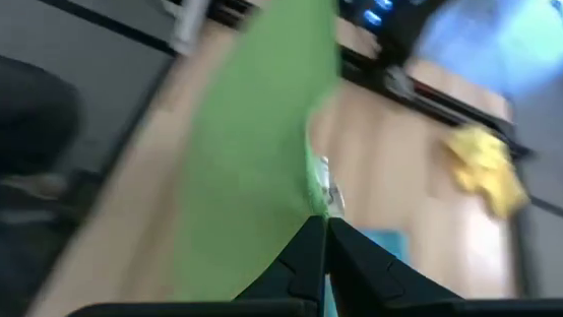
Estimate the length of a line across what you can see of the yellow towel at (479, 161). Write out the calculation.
Physical size ≈ 20.8 cm
Edge pixels: (465, 126), (503, 217)
Size in pixels = √((503 − 465)² + (217 − 126)²) = 99 px
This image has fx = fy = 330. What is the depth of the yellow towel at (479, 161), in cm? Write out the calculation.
Distance = focal length × physical size ÷ size in pixels = 330 × 20.8 ÷ 99 = 69.3 cm
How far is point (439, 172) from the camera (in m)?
0.676
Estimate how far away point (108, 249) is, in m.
0.415
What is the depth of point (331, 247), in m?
0.091
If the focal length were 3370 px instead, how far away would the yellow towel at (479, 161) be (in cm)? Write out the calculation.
Distance = focal length × physical size ÷ size in pixels = 3370 × 20.8 ÷ 99 = 708.0 cm
